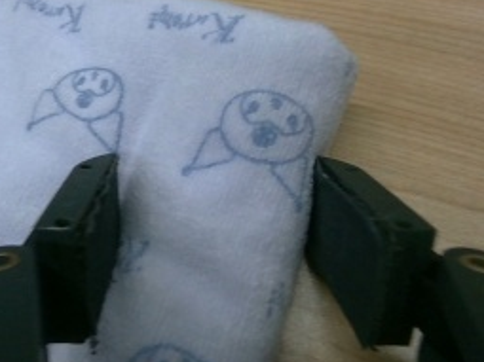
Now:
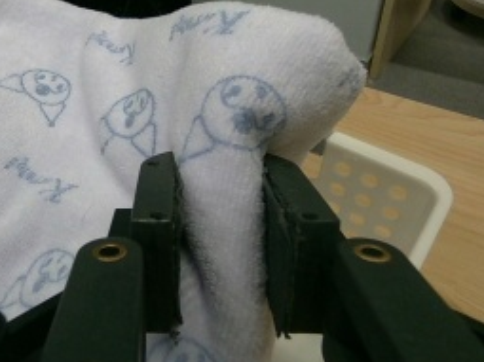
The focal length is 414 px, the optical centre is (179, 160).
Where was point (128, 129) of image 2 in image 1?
moved
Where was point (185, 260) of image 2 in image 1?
moved
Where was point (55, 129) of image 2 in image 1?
moved
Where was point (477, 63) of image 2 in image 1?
out of view
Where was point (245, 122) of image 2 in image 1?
moved
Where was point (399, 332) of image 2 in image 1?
on the gripper
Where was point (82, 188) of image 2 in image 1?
moved
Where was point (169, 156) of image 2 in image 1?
moved
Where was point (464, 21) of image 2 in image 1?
out of view
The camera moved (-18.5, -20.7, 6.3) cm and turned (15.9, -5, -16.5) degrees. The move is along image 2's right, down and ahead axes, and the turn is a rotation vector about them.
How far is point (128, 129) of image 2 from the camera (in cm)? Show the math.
In image 1: it moved, so can't triangulate
Depth by eye ≈ 11.8 cm
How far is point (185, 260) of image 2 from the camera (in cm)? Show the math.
In image 1: it moved, so can't triangulate
Depth by eye ≈ 9.2 cm
